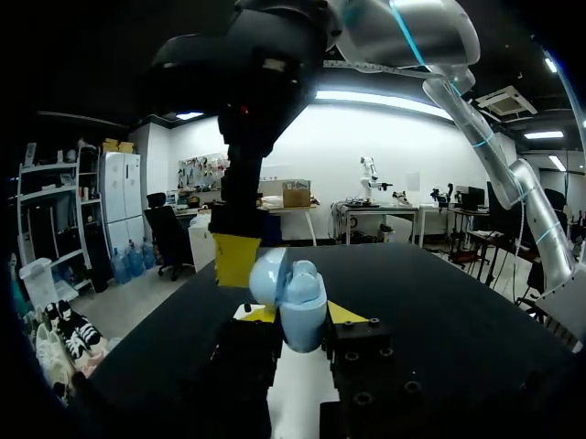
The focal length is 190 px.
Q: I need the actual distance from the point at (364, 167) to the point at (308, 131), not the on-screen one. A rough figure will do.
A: about 4ft
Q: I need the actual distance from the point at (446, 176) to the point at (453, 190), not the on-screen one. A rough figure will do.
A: about 1ft
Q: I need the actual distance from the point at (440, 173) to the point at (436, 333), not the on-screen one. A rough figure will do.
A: about 12ft
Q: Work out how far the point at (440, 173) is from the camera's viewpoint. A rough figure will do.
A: about 9ft
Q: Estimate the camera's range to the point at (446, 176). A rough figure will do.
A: about 9ft
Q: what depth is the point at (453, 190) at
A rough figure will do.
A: about 9ft
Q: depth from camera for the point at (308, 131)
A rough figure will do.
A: about 9ft
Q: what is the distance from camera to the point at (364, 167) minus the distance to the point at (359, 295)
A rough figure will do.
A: about 8ft
